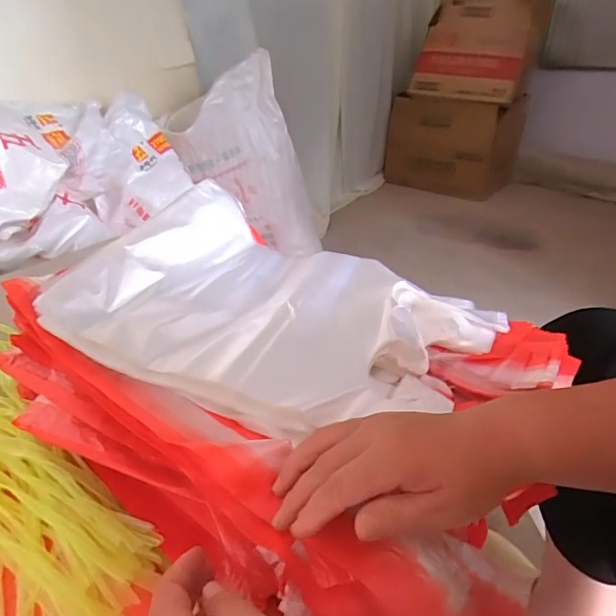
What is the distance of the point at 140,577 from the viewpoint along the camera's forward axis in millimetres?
337

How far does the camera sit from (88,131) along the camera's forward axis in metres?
0.98

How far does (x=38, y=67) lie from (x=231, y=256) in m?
1.38

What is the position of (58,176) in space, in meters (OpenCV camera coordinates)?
(-0.493, -0.258, 0.893)

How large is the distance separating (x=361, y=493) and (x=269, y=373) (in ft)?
0.46

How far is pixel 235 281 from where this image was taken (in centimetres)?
52.5

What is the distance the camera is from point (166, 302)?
0.45m

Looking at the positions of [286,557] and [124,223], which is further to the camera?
[124,223]

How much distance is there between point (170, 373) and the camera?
14.91 inches

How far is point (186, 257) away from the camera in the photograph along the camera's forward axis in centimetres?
51.3

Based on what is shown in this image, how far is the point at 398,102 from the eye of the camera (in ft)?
7.58

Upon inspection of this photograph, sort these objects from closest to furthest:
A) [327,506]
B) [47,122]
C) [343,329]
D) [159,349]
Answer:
[327,506]
[159,349]
[343,329]
[47,122]

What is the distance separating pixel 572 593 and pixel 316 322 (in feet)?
1.83

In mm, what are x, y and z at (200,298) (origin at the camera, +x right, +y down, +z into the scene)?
(-113, -10, 477)

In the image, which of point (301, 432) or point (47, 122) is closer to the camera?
point (301, 432)

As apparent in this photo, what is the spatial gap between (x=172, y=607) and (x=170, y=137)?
116.1cm

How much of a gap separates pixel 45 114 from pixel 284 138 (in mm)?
589

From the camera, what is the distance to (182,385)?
1.231 ft

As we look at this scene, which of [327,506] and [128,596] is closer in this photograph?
[327,506]

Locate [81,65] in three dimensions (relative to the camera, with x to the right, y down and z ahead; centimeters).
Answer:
(-72.3, -76.9, 146.0)

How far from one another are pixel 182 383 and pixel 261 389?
6.7 centimetres

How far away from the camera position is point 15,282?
0.44m

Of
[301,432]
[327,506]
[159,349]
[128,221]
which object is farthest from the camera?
[128,221]
